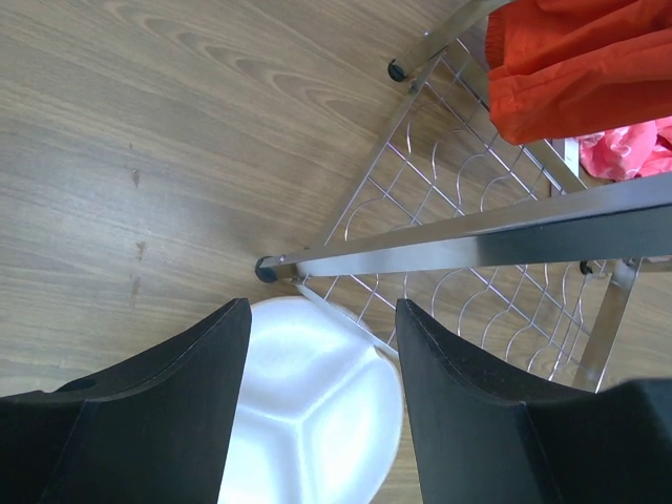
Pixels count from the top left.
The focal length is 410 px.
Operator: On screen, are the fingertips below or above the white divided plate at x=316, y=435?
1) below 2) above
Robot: 2
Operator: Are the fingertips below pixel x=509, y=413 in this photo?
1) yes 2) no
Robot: 2
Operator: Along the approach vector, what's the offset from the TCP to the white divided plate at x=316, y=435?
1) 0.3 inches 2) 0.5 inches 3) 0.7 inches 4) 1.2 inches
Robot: 4
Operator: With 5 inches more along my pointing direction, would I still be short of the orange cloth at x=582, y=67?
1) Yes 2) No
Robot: 1
